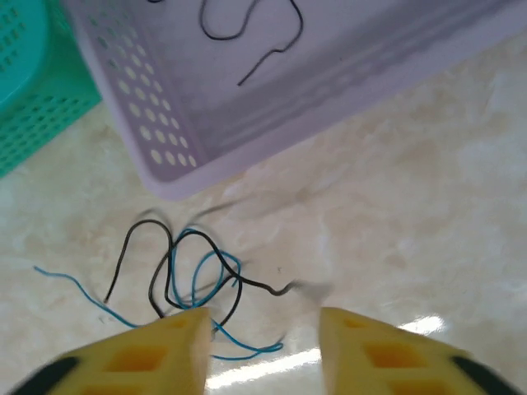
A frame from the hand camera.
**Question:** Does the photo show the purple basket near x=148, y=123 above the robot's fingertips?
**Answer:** yes

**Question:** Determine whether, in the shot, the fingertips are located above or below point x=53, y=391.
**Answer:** above

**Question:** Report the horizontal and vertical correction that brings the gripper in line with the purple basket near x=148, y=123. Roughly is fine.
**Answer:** 7 cm to the left; 3 cm up

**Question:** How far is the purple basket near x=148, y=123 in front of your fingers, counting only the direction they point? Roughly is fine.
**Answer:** 12 cm

